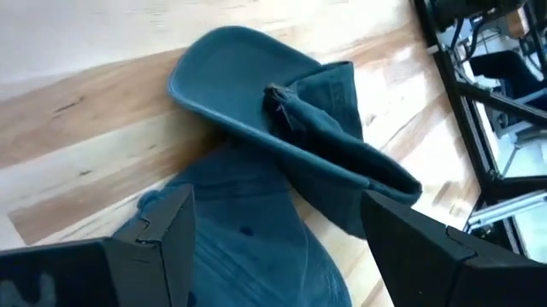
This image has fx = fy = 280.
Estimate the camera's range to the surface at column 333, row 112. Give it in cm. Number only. 28.2
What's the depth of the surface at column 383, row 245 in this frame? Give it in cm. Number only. 9.0
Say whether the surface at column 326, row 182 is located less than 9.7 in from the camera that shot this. Yes
